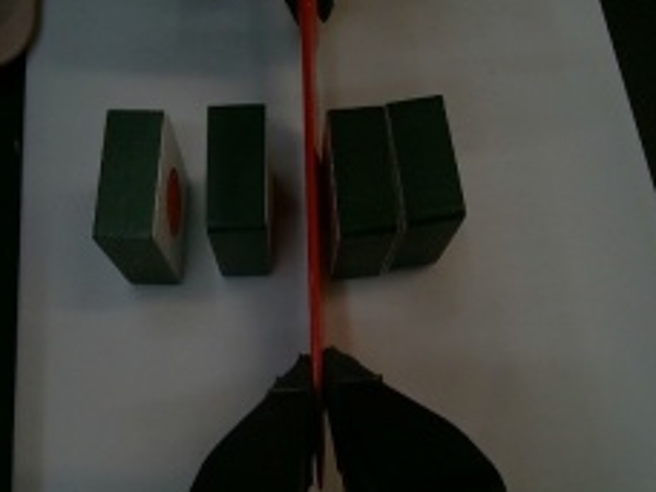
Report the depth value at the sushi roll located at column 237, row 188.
152 millimetres.

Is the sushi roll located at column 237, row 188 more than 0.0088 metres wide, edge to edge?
Yes.

